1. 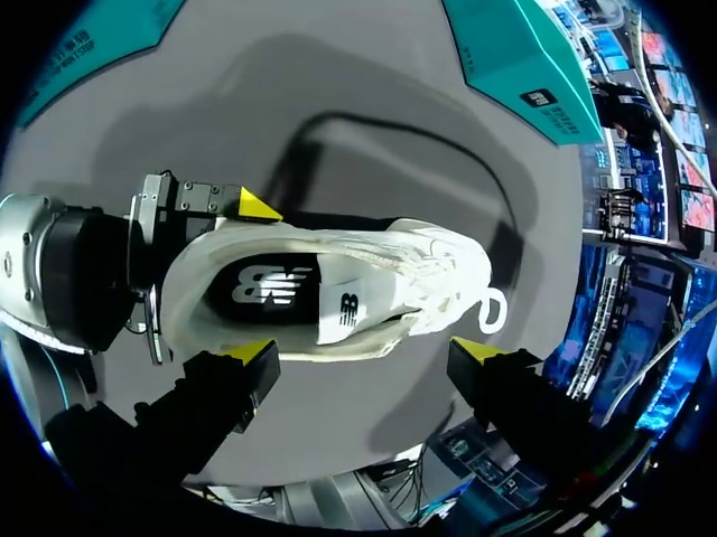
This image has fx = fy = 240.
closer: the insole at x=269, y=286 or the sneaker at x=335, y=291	the sneaker
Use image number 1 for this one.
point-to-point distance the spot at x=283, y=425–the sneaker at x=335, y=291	22.6 cm
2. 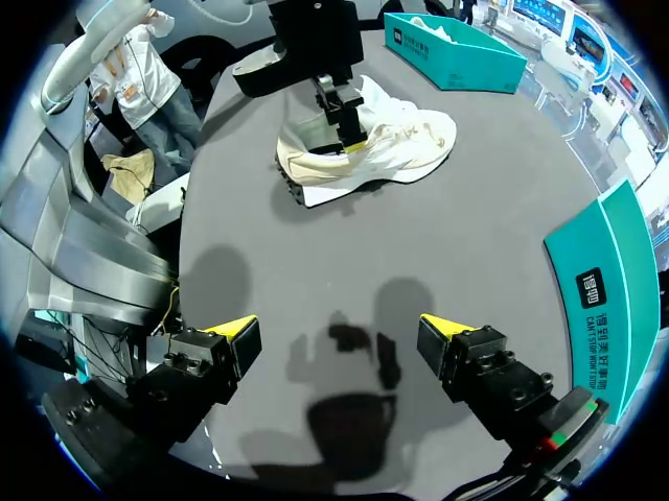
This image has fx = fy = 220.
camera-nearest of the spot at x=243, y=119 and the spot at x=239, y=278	the spot at x=239, y=278
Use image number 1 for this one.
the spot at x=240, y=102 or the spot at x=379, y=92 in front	the spot at x=240, y=102
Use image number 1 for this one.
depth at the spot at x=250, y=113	16.7 cm
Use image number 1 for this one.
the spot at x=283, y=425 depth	22.3 cm
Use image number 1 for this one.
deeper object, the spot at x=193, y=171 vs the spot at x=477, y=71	the spot at x=477, y=71
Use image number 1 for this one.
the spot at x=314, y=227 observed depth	20.8 cm
